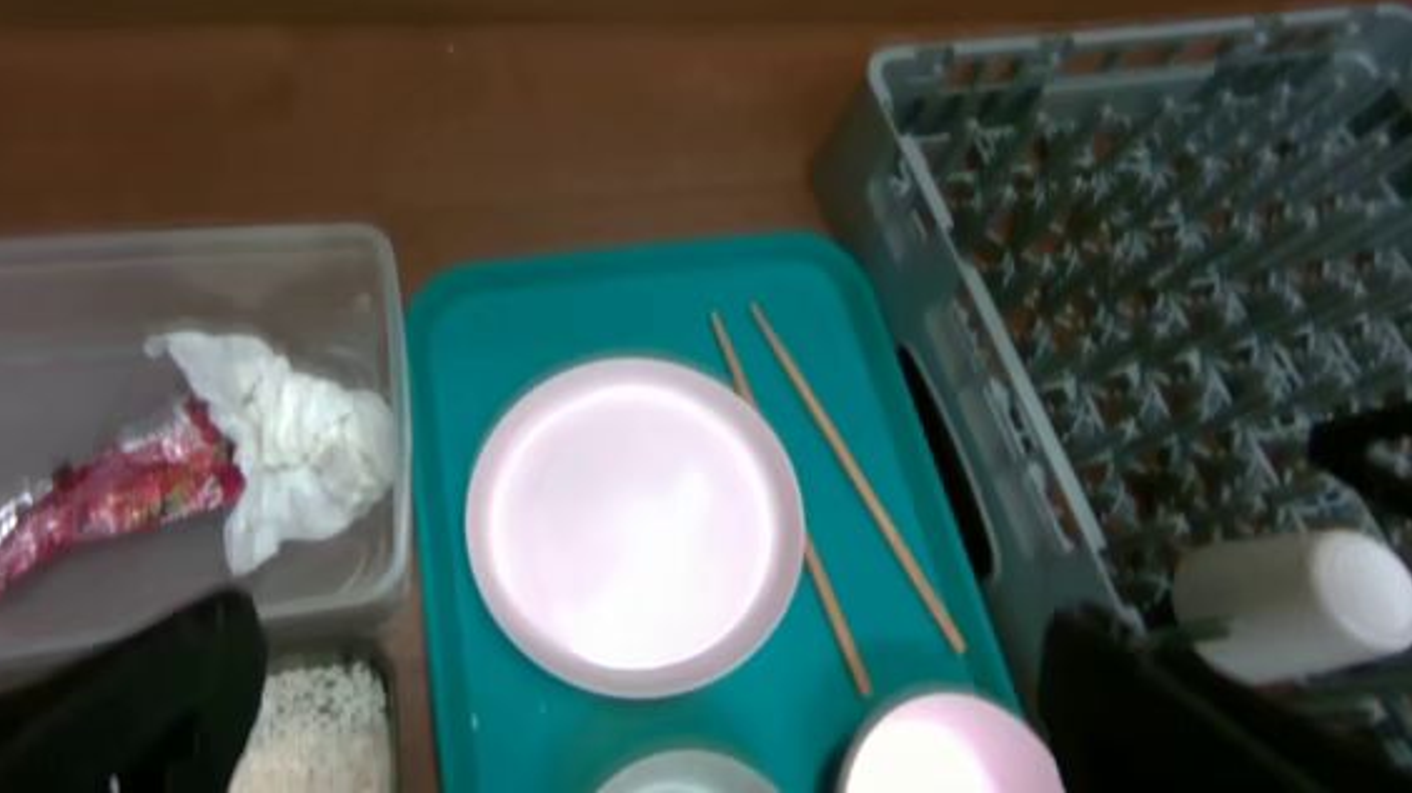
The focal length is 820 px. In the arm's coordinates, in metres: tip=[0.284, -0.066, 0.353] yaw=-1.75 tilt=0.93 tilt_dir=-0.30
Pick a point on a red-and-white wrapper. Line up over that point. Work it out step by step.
Red-and-white wrapper: at (161, 479)
Going straight down, the gripper lands at: (532, 720)
Error right in the picture ≈ -0.196 m
Error up in the picture ≈ 0.108 m
Picture right, in the arm's axes = (cos(yaw), sin(yaw)) = (cos(-1.75), sin(-1.75)) = (-0.178, -0.984)
Picture up, in the arm's axes = (-sin(yaw), cos(yaw)) = (0.984, -0.178)
Move = error right · picture right + error up · picture up = -0.196 · (-0.178, -0.984) + 0.108 · (0.984, -0.178) = (0.141, 0.174) m
New position = tip + move = (0.284, -0.066) + (0.141, 0.174) = (0.425, 0.108) m
Length of the move = √(0.141² + 0.174²) = 0.224 m
Lined up already (within 0.02 m)? 0.224 ≥ 0.02, so no
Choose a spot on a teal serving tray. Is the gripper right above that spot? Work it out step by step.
Teal serving tray: at (511, 318)
Going straight down, the gripper lands at: (532, 720)
Error right in the picture ≈ -0.030 m
Error up in the picture ≈ 0.228 m
Picture right, in the arm's axes = (cos(yaw), sin(yaw)) = (cos(-1.75), sin(-1.75)) = (-0.178, -0.984)
Picture up, in the arm's axes = (-sin(yaw), cos(yaw)) = (0.984, -0.178)
Move = error right · picture right + error up · picture up = -0.030 · (-0.178, -0.984) + 0.228 · (0.984, -0.178) = (0.230, -0.011) m
New position = tip + move = (0.284, -0.066) + (0.230, -0.011) = (0.514, -0.077) m
Length of the move = √(0.230² + (-0.011)²) = 0.230 m
Lined up (within 0.02 m)? 0.230 ≥ 0.02, so no
